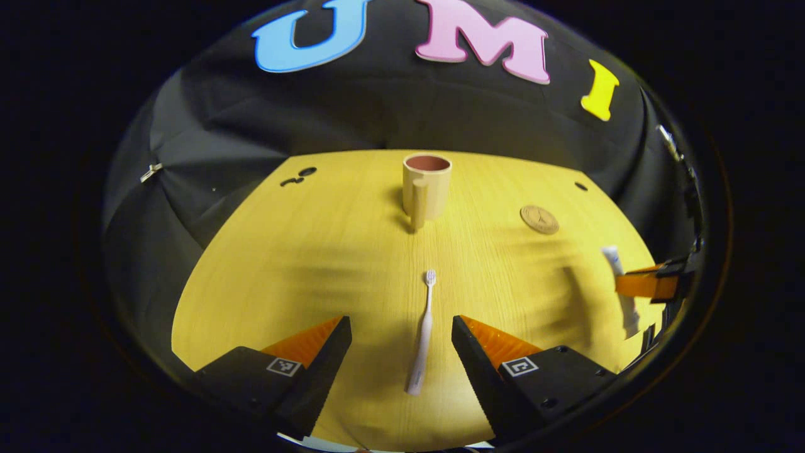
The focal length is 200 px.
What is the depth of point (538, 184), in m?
0.435
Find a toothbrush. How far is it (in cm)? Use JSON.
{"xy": [417, 373], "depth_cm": 16.0}
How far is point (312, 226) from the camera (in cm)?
32.8
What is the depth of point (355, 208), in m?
0.363
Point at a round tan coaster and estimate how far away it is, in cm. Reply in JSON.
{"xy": [538, 218], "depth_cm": 33.8}
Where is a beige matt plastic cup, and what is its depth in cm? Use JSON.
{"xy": [434, 173], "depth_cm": 27.2}
